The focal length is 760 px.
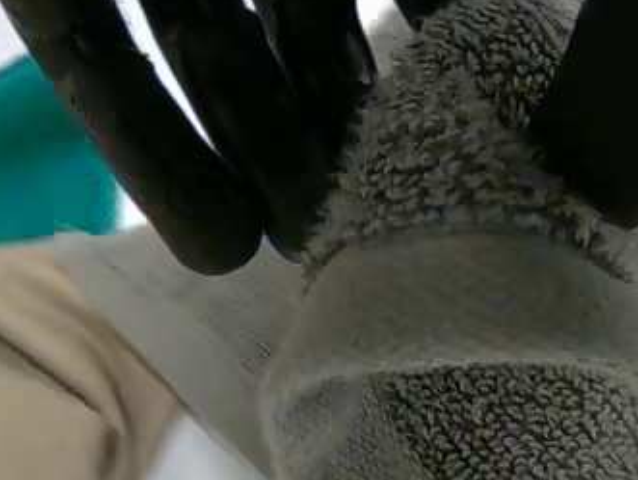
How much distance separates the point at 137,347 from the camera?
0.860ft

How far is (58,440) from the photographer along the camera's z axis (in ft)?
0.74

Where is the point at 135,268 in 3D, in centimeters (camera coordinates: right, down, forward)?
(-6.4, 1.1, 27.5)

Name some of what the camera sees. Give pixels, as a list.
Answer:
- towel (548, 442)

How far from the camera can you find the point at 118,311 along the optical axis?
269 mm

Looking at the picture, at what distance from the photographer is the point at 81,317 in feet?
0.89

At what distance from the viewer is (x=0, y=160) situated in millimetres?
386

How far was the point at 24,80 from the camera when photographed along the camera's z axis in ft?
1.28

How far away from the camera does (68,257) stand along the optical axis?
0.927 feet

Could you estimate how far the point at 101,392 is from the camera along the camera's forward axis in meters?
0.25
